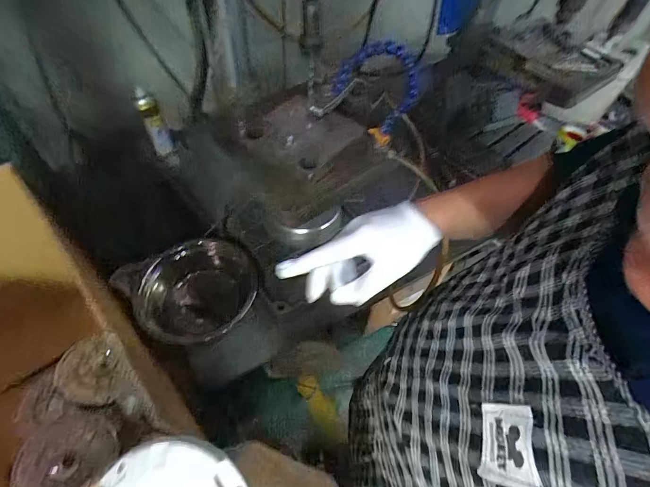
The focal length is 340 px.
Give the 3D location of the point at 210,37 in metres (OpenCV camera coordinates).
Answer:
(-0.222, -0.400, 0.654)

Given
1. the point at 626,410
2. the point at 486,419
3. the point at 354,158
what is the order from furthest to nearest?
the point at 354,158
the point at 486,419
the point at 626,410

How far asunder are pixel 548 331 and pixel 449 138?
84.6 cm

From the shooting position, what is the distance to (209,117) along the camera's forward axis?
108.7cm

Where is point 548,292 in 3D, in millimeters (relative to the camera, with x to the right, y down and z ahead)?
(149, 33, 225)

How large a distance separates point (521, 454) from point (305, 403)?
1176 mm

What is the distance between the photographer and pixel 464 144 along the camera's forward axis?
96.1 cm

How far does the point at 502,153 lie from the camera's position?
0.976 metres

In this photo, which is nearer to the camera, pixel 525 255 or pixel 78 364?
pixel 525 255

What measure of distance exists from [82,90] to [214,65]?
0.371 metres

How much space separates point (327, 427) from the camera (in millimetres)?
1258

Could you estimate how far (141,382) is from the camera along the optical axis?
1.987 feet

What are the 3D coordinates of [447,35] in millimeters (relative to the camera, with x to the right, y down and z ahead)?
(423, -723, 1168)

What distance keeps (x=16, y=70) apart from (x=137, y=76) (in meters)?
0.289

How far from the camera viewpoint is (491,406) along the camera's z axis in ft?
0.730

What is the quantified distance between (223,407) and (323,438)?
38.7 centimetres

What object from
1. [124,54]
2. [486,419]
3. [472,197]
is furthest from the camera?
[124,54]

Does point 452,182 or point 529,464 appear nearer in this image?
point 529,464

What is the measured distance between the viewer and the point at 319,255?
334 millimetres

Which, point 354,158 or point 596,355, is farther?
point 354,158

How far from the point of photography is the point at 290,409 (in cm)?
123.1

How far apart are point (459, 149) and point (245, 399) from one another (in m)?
1.078

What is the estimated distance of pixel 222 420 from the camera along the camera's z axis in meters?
1.148
